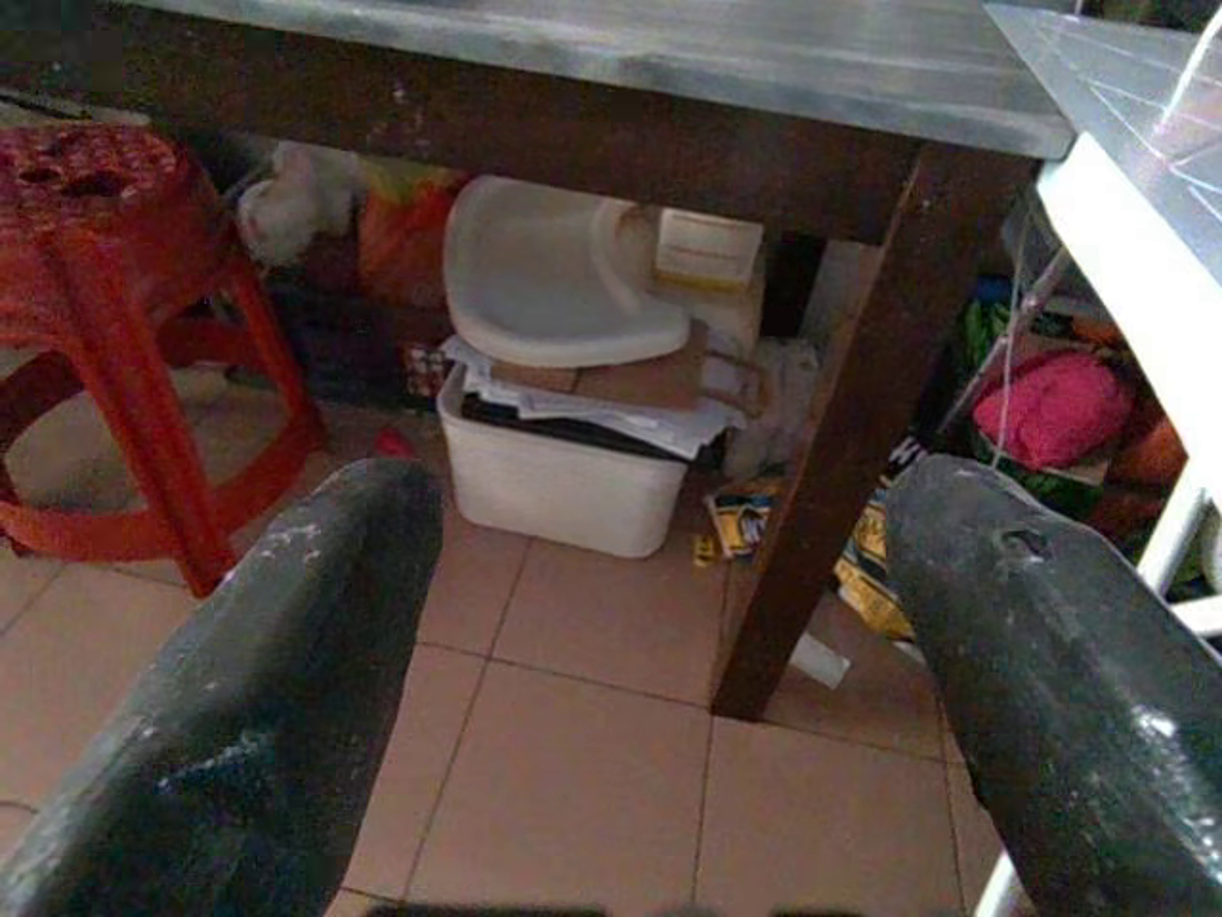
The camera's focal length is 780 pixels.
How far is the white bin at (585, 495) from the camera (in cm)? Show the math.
Actual size ≈ 29.6 cm
Endpoints: (445, 434), (665, 530)
Apparent size = √((665 − 445)² + (530 − 434)²) = 240 px
Depth = focal length × actual size ÷ apparent size = 780 × 29.6 ÷ 240 = 96.2 cm
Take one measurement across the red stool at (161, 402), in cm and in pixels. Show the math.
Actual size ≈ 45.7 cm
Endpoints: (161, 138), (161, 554)
Apparent size = 554 − 138 = 416 px
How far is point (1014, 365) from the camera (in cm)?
91.6
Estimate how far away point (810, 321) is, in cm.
115.7
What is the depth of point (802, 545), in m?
0.663
